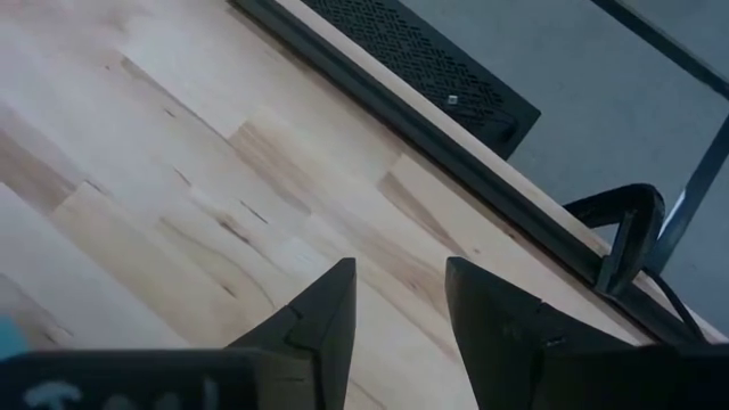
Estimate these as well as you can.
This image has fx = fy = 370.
Is the surface at (169, 171) less than 20 cm from the camera?
no
Could you estimate how far the black frame rail at (443, 149) is from the camera? Answer in a sentence.
It's roughly 30.8 cm from the lens.
Distance of the dark perforated box at (422, 57) from camera < 40 cm?
no
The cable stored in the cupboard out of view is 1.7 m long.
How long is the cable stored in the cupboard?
1.7 m
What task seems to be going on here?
The gripper is open over a mostly bare wooden surface, so the exact task isn't clear.
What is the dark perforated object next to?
It is next to the edge of the wooden tabletop, on the far side of the black rail.
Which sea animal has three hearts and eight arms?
An octopus has three hearts and eight arms.
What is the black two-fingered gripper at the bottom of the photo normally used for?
It is normally used for grasping and holding objects.
Which is more close to camera, the surface at (640, 256) or the surface at (515, 72)? Answer in a sentence.
The surface at (640, 256) is closer.
